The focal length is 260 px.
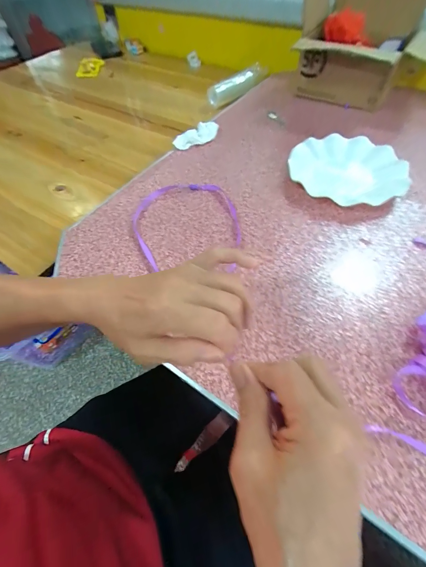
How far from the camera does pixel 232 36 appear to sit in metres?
0.779

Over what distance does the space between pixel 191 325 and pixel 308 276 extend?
0.217 metres

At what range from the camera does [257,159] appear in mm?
480

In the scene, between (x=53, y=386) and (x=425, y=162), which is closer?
(x=425, y=162)

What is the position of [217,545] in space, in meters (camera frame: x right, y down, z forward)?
(0.007, 0.370, 0.368)

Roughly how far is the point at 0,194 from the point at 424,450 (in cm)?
76.4

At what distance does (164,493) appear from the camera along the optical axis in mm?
422

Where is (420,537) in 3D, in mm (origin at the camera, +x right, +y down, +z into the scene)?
(163, 200, 205)

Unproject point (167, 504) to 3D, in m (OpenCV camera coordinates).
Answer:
(-0.072, 0.350, 0.413)

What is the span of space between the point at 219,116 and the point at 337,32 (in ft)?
0.883

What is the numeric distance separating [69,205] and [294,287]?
43.2 centimetres

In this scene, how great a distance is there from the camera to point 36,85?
814 millimetres

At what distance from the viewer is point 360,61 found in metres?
0.500

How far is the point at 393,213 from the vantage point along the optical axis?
401 millimetres

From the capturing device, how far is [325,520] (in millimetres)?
121

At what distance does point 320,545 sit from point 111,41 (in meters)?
1.372

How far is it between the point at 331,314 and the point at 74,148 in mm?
636

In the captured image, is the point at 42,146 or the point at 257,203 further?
the point at 42,146

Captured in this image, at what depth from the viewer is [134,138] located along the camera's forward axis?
58.9cm

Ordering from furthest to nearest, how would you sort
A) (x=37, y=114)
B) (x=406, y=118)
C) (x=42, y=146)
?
1. (x=37, y=114)
2. (x=42, y=146)
3. (x=406, y=118)

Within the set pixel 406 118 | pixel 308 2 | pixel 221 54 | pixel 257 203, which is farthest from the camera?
pixel 221 54

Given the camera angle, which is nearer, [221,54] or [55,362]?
[221,54]

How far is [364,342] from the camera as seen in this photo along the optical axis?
0.964 feet
